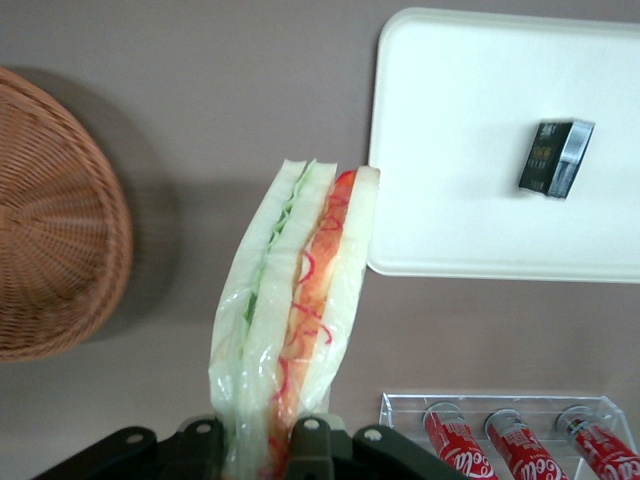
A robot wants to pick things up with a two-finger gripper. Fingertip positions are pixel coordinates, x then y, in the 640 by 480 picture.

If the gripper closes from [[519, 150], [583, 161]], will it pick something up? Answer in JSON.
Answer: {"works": true}

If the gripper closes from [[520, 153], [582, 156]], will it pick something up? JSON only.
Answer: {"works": true}

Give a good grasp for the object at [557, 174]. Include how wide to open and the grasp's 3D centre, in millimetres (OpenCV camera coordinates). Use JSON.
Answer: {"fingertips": [[530, 200], [574, 116]], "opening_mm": 89, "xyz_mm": [233, -86, 392]}

